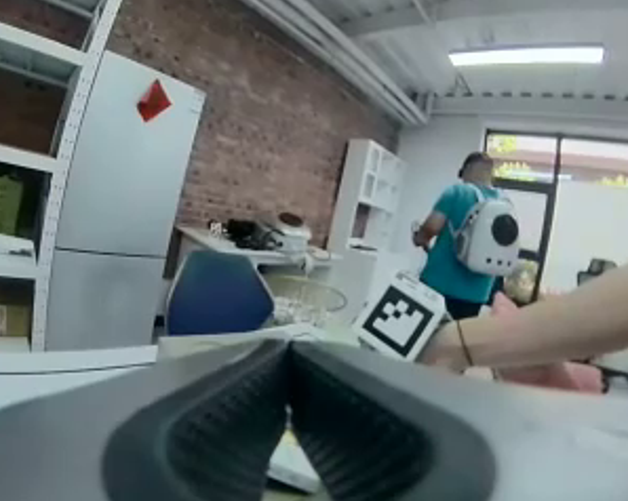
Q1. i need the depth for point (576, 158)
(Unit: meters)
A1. 3.25 m

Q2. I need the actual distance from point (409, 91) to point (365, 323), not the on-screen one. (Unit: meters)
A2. 4.43 m

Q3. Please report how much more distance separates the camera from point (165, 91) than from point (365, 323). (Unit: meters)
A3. 0.91 m

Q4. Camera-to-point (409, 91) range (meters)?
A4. 3.93 m

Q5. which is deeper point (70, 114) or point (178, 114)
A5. point (178, 114)

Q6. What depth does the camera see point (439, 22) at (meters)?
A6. 2.02 m

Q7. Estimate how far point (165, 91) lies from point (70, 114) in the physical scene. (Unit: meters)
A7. 0.45 m

